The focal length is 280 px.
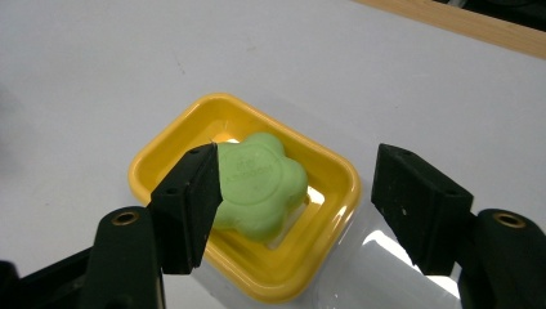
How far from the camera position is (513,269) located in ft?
0.17

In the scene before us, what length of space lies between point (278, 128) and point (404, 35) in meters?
0.19

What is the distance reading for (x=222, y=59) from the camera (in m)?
0.28

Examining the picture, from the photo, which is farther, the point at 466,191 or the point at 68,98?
the point at 68,98

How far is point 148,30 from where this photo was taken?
31.0 centimetres

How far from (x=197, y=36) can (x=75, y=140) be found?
0.515 feet

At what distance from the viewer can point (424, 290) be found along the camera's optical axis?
0.16 meters

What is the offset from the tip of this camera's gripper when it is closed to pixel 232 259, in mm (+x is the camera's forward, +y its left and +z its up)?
(34, 30, -48)

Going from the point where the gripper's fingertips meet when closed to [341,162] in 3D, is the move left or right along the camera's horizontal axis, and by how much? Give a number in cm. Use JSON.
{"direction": "right", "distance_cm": 3.3}

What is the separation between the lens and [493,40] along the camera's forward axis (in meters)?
0.27

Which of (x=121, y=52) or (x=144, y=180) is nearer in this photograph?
(x=144, y=180)

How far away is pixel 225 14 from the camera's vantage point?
31.5cm

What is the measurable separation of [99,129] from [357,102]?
223mm

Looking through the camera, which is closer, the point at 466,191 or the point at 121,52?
the point at 466,191

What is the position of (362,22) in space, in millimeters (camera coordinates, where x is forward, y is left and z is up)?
(294, -95, 139)

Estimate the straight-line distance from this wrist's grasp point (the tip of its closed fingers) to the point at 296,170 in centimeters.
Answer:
4.7

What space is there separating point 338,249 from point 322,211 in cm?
2.5

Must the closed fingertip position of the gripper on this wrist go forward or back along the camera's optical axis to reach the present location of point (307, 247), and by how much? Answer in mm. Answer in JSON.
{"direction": "forward", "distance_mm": 44}

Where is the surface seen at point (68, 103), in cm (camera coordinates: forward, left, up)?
(25.9, 19.0, 4.7)

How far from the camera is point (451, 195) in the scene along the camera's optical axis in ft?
0.22

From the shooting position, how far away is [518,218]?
6.5 centimetres

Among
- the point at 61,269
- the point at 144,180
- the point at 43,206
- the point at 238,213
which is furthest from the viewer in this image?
the point at 43,206

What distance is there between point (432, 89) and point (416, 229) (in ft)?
0.68

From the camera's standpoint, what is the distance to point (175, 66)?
27.7 cm

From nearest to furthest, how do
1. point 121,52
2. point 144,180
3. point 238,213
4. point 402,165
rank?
point 402,165
point 238,213
point 144,180
point 121,52

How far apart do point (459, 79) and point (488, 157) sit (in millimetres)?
80

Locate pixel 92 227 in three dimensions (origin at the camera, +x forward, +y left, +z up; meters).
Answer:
(0.195, 0.126, -0.051)
